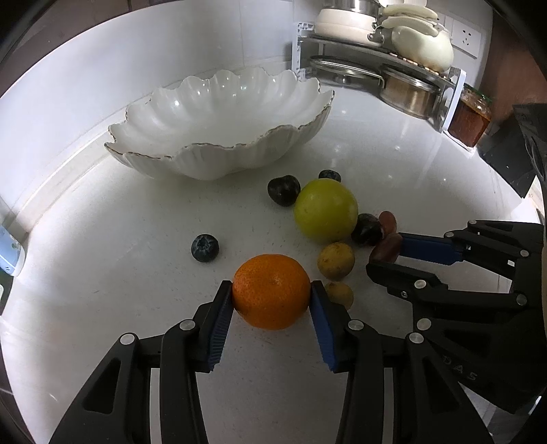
Prompt: Estimate the real-world distance between pixel (x=317, y=175) and pixel (x=319, y=365). No need to be exact.
Response: About 7 inches apart.

Prompt: Is pixel (x=317, y=175) nearer to the camera than pixel (x=203, y=354), or the other way round?
Response: Should be pixel (x=203, y=354).

Prompt: which of pixel (x=319, y=365) and pixel (x=215, y=105) does the camera see from farther away
Response: Pixel (x=215, y=105) is farther.

Prompt: How far does the camera sit from pixel (x=135, y=287)? No need to be exact.
Response: I'd say 6 inches.

Prompt: Am I right that pixel (x=267, y=388) is closer to the camera than pixel (x=381, y=77), or not?
Response: Yes

